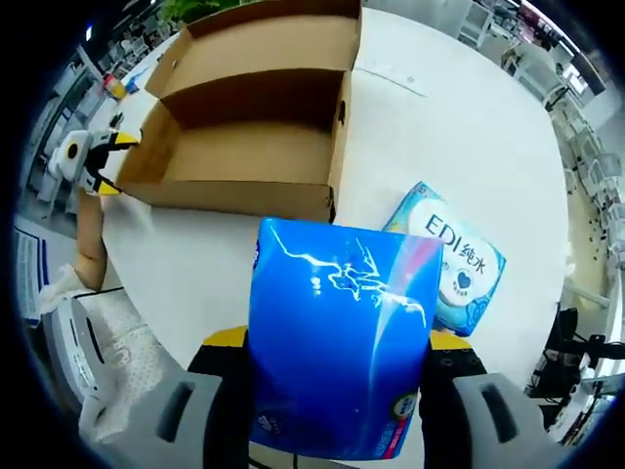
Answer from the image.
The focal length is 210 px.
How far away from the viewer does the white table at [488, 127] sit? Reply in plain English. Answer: From where the picture was taken, the white table at [488, 127] is about 26.3 centimetres away.
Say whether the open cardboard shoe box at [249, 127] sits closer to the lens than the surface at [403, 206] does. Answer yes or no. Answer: no
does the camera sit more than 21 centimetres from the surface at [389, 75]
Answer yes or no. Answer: yes
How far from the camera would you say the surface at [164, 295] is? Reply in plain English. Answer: The surface at [164, 295] appears at a camera distance of 20.7 centimetres.
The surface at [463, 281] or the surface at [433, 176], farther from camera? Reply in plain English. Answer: Of the surface at [463, 281] and the surface at [433, 176], the more remote from the camera is the surface at [433, 176].
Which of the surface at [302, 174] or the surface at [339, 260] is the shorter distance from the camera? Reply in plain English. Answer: Comparing how far the surface at [302, 174] and the surface at [339, 260] are from the camera, the nearer is the surface at [339, 260].
